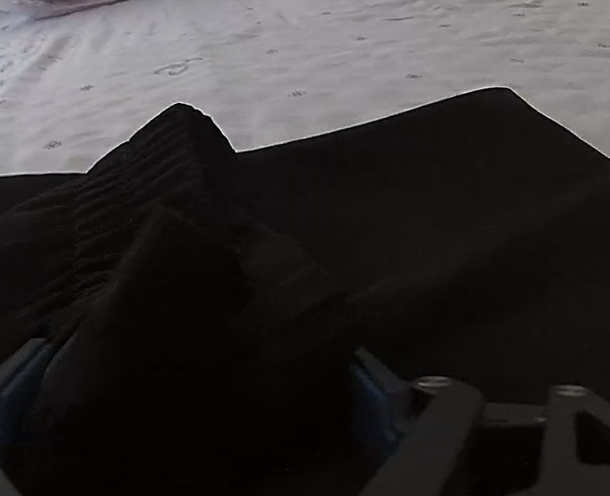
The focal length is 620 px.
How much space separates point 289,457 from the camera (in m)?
0.130

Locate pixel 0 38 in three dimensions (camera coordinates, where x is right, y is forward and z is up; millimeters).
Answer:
(-561, 1018, 391)

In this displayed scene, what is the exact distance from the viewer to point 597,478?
0.067 metres

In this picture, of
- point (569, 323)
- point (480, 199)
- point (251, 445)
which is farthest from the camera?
point (480, 199)

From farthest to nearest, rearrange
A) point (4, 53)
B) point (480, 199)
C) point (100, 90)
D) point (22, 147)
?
point (4, 53) → point (100, 90) → point (22, 147) → point (480, 199)

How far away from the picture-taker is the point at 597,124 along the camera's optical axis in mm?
312

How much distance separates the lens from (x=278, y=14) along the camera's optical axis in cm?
72.7

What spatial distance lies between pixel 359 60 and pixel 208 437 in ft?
1.350

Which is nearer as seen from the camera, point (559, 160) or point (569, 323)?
point (569, 323)

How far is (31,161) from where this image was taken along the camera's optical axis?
378mm

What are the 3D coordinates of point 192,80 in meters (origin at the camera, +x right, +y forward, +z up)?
(-0.089, 0.487, 0.136)

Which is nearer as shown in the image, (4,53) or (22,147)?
(22,147)

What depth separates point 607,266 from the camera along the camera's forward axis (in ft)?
0.551

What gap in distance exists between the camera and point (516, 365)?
0.484 ft

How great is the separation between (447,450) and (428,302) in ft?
0.297

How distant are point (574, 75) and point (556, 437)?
0.370m

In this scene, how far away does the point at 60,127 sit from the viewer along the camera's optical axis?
43.5 centimetres

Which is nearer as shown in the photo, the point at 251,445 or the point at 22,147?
the point at 251,445

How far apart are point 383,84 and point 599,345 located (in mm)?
308

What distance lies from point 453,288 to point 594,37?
40.2 centimetres

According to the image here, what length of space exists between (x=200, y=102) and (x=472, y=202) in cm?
27.7

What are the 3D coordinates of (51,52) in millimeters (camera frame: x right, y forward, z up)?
(-336, 760, 264)

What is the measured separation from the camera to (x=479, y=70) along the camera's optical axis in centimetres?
41.9
